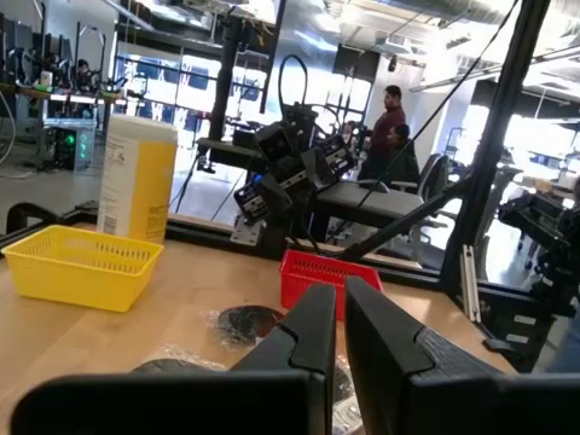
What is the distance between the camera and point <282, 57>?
Around 1.153m.
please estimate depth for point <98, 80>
Around 4.237m.
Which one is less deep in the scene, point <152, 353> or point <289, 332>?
Point <289, 332>.
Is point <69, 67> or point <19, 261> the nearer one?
Point <19, 261>.
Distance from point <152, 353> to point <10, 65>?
Around 4.468m.
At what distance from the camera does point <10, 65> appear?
Around 3.755m.
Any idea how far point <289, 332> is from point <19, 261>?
Around 0.474m.
